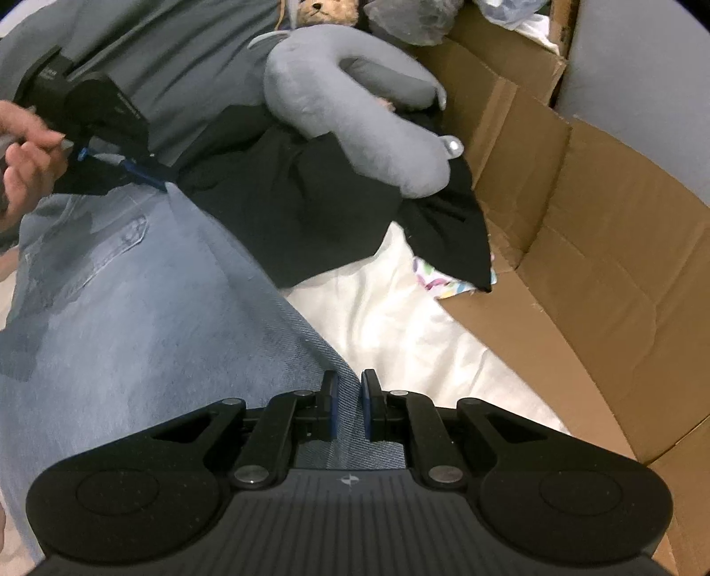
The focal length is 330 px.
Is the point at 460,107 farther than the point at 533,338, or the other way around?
the point at 460,107

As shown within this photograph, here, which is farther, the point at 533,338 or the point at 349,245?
the point at 533,338

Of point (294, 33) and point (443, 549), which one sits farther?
point (294, 33)

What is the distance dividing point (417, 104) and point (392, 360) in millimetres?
388

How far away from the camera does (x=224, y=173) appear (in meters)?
0.318

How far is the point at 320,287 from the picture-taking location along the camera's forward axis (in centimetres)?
27.3

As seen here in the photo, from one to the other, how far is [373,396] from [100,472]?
0.278 feet

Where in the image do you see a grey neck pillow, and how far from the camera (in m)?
(355, 110), 0.274 m

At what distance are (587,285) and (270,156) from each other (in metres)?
0.356

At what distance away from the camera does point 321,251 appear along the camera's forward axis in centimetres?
26.6

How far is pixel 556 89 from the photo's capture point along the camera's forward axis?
290 mm

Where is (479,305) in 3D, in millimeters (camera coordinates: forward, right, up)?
(354, 144, 4)

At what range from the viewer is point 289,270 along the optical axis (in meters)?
0.266

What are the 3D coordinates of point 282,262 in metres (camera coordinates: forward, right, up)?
(0.266, -0.054, 0.038)

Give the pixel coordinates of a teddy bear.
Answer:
(328, 11)

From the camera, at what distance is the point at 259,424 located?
80 mm

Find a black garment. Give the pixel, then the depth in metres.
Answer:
(310, 208), 0.260 metres

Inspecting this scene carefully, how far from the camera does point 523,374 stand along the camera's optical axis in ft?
0.961

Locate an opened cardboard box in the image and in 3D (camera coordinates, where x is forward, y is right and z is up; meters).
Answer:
(598, 244), at (0.275, 0.261, 0.067)

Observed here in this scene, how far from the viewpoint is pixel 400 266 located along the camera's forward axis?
29.6 cm

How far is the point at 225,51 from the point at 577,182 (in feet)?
1.455
